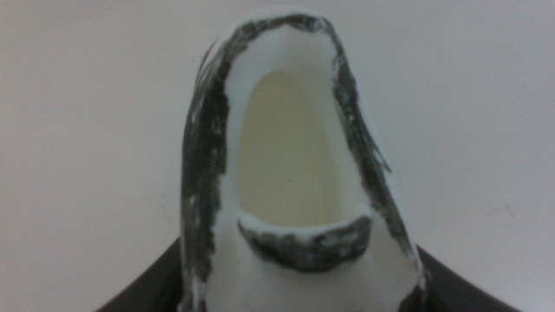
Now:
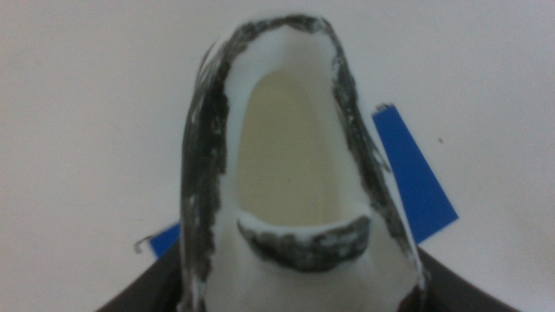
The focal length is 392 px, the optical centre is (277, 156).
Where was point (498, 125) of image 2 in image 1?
out of view
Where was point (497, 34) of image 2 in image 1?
out of view
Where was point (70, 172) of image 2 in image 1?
out of view
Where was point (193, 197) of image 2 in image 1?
on the gripper
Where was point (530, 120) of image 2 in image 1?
out of view
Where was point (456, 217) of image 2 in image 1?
out of view
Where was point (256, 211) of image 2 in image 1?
moved
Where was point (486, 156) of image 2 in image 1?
out of view
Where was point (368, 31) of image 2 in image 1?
out of view
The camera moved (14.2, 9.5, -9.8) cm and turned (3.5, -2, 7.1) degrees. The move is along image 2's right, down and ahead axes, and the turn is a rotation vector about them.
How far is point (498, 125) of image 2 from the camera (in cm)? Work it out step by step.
Same point in image 1: out of view, so can't triangulate
Estimated depth ≈ 31.8 cm
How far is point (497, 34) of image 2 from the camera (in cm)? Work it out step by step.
Same point in image 1: out of view, so can't triangulate
Estimated depth ≈ 33.7 cm
